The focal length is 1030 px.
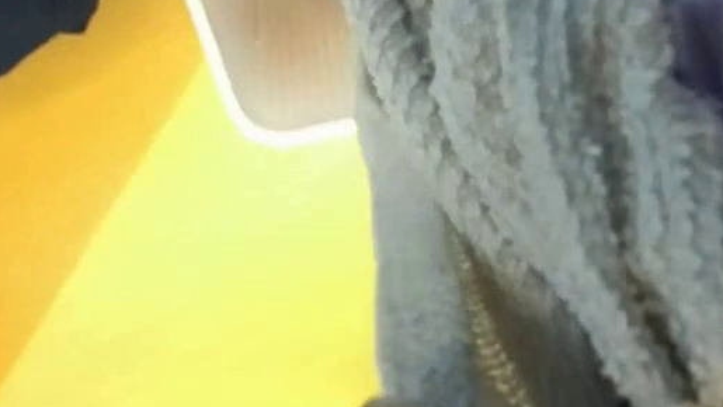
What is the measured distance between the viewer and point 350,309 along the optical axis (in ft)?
2.57

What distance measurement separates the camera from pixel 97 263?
73.7 cm

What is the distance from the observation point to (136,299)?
29.88 inches

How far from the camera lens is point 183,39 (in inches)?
26.11

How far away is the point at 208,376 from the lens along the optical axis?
79.9cm

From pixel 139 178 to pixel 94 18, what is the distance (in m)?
0.11

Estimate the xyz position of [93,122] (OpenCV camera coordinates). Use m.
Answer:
(-0.158, -0.047, 0.676)

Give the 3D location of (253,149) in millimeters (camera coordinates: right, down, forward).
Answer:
(-68, -34, 710)

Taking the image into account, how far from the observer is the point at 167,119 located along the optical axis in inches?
27.26

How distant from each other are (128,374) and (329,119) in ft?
1.25

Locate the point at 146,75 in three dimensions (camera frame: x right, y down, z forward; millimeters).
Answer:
(-126, -76, 672)

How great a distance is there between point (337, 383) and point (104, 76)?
29.3 centimetres

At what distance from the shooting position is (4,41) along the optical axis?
581mm

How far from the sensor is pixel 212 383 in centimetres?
80.5

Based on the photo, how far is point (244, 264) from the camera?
2.469ft

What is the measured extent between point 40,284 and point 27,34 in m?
0.21

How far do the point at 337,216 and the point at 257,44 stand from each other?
0.25m
